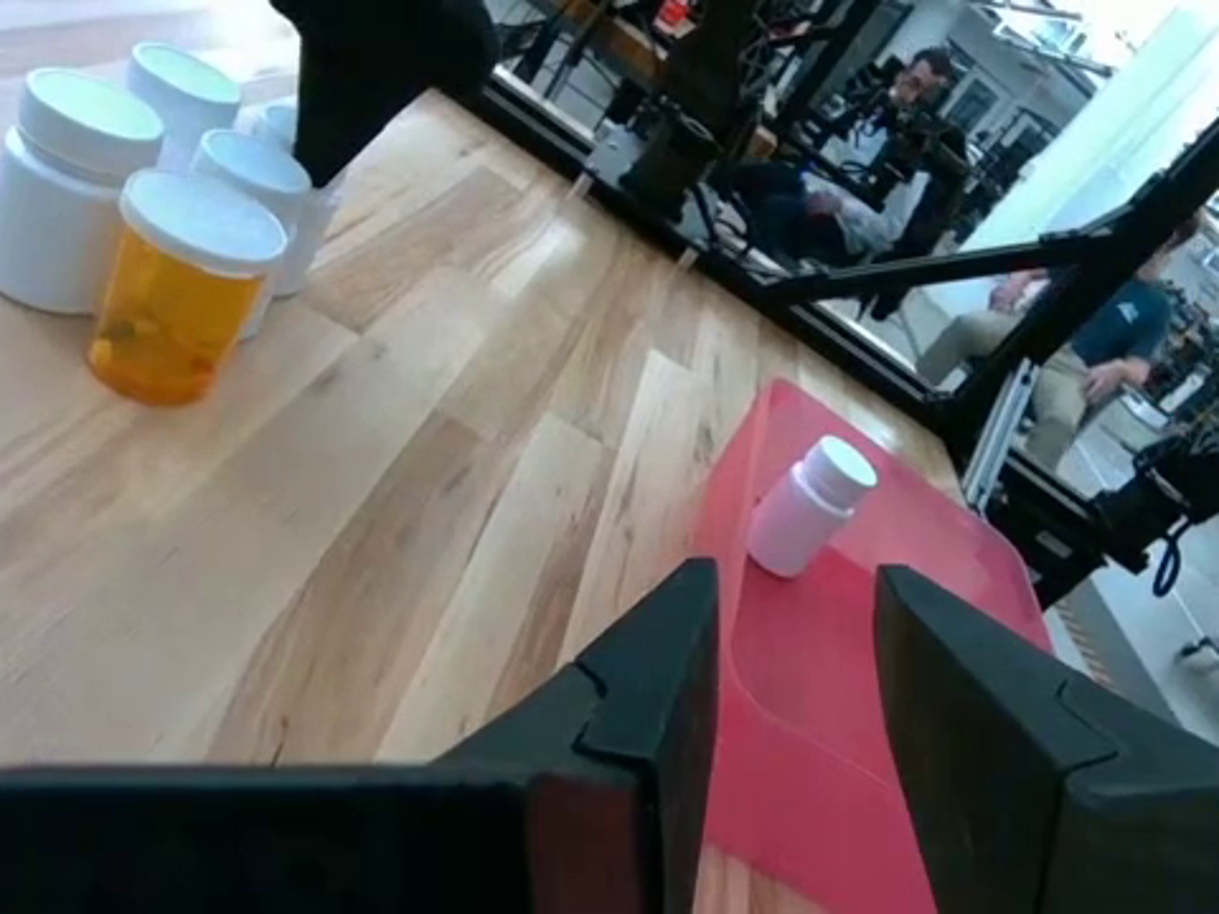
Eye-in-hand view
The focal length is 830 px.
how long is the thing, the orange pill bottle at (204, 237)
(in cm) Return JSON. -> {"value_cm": 7.6}
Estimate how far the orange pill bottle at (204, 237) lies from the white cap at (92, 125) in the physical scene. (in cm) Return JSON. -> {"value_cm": 4.9}
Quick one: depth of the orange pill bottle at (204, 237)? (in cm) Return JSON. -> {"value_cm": 25.0}
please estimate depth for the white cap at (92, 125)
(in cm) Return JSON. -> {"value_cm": 25.0}
